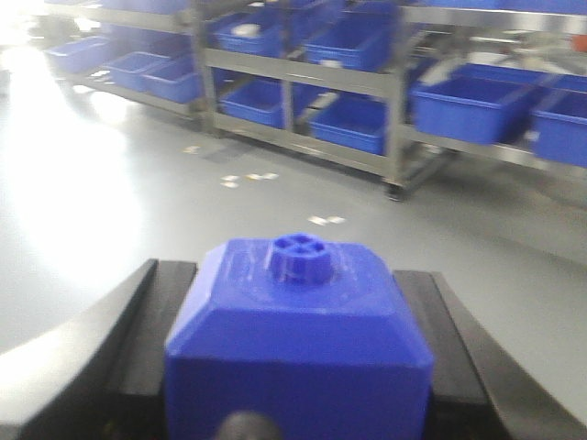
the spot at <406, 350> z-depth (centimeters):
8
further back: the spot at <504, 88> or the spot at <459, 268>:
spot at <504, 88>
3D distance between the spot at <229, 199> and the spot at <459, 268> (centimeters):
109
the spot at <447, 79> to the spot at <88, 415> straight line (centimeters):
215
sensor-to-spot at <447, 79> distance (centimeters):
201
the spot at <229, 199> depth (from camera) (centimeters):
222
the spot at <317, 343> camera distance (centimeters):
8
